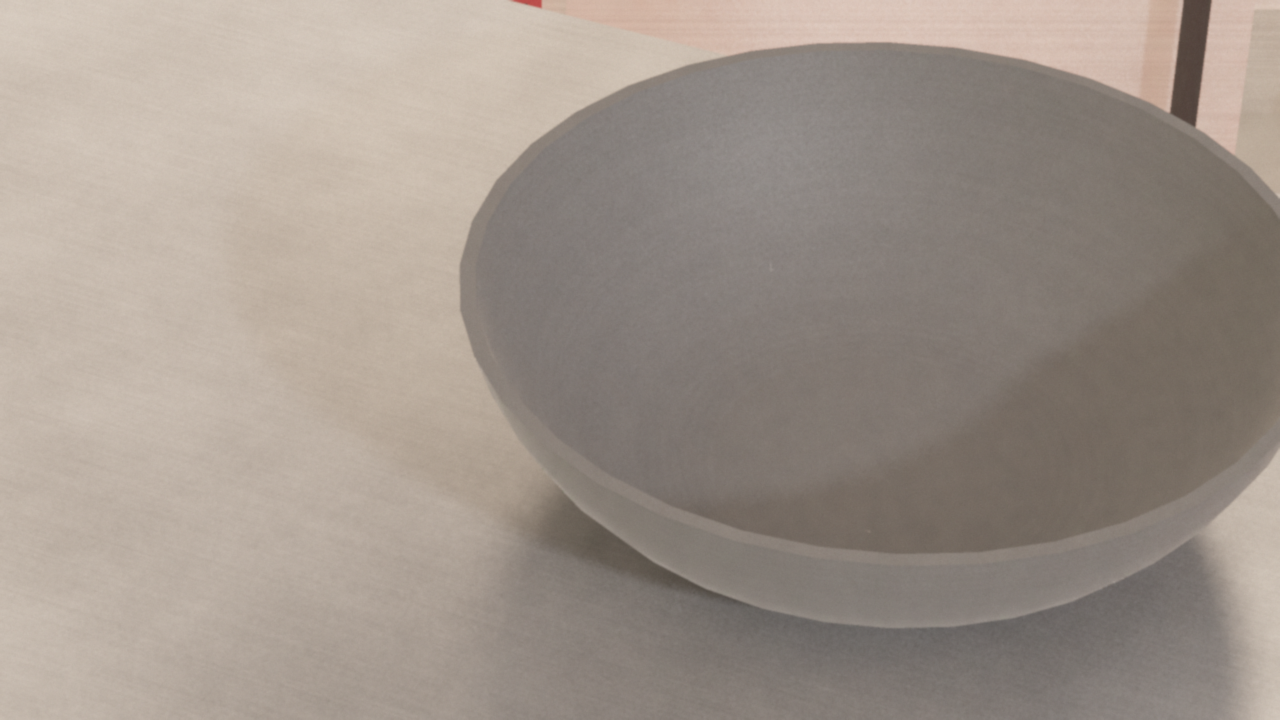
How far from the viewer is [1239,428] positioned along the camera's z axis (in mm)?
685

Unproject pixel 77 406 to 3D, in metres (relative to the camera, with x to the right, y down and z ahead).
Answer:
(-0.111, 0.009, 0.726)

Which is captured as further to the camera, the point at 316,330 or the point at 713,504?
the point at 316,330

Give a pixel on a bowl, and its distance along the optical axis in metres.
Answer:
[884, 328], 0.741 metres

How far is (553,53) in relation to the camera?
827mm

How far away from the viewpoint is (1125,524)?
24.74 inches

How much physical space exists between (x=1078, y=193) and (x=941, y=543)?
89mm

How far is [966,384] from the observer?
0.73 m

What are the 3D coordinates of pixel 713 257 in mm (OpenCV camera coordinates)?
(15, -21, 740)

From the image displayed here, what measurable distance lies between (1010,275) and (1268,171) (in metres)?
1.05

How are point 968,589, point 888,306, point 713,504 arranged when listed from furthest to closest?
1. point 888,306
2. point 713,504
3. point 968,589

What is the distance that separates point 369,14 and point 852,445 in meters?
0.19

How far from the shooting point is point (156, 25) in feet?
2.74

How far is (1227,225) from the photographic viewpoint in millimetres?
714

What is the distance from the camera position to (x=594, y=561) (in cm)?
69.1

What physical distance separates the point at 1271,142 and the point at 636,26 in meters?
0.44

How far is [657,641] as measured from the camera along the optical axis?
2.211ft

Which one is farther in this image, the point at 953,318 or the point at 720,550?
the point at 953,318
